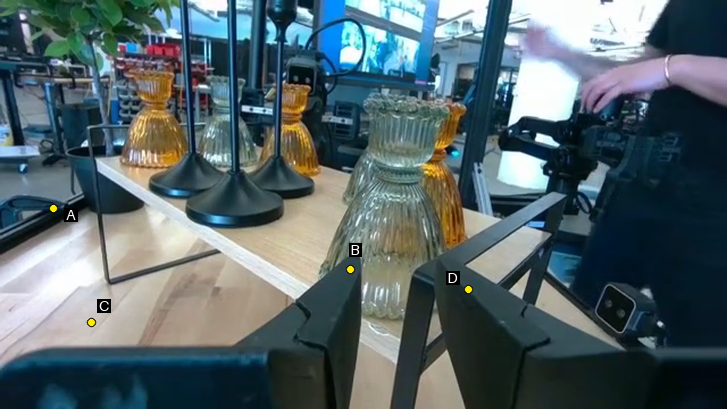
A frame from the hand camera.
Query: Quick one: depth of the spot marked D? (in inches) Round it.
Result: approximately 3 inches
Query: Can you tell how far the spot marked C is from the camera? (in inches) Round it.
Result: approximately 17 inches
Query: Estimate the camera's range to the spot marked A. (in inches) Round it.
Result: approximately 28 inches
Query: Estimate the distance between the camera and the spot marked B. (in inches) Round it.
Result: approximately 4 inches
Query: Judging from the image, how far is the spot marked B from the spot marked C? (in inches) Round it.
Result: approximately 19 inches
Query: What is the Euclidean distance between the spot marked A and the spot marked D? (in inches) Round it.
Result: approximately 36 inches
